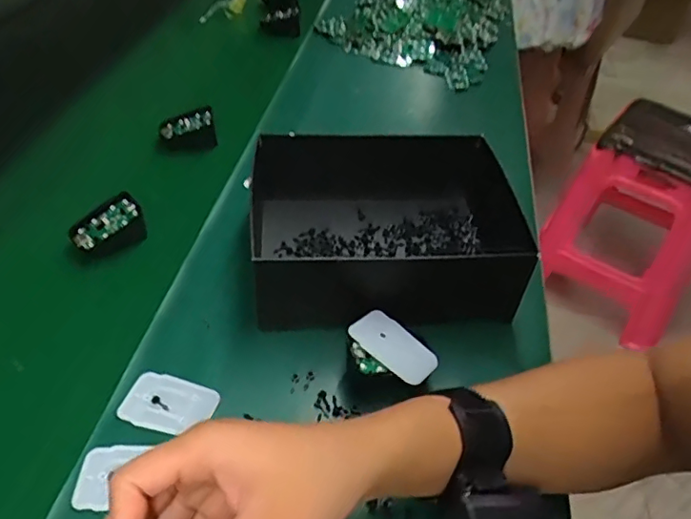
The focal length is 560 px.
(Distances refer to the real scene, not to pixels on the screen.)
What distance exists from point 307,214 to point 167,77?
112.1cm

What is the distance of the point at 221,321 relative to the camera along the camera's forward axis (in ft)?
1.56

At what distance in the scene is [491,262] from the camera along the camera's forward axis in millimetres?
451

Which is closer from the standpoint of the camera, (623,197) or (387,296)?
(387,296)

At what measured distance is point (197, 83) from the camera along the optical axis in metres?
1.48

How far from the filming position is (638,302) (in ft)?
4.89

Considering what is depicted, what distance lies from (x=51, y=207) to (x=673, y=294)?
1430 mm

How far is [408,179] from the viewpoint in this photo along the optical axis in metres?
0.60

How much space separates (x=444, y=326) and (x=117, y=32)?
132.9cm

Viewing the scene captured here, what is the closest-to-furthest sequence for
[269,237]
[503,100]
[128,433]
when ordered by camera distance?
[128,433], [269,237], [503,100]

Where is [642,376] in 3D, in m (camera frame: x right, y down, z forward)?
(0.208, 0.082, 0.393)

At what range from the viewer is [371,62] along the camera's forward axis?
91.2cm

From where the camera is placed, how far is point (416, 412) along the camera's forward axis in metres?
0.33

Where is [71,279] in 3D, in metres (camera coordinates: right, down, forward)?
(-0.316, 0.023, 0.649)

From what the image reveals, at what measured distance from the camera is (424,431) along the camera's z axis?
0.31 meters

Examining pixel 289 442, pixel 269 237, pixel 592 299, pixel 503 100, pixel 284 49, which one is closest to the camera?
pixel 289 442

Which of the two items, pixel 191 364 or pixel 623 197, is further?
pixel 623 197

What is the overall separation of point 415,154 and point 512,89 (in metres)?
0.39

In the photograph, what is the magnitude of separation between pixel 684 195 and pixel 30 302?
48.19 inches

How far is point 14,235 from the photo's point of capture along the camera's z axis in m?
0.61

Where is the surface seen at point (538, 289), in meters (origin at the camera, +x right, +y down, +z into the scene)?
(0.160, 0.025, 0.465)

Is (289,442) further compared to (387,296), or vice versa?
(387,296)

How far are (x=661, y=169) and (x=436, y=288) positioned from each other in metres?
1.04
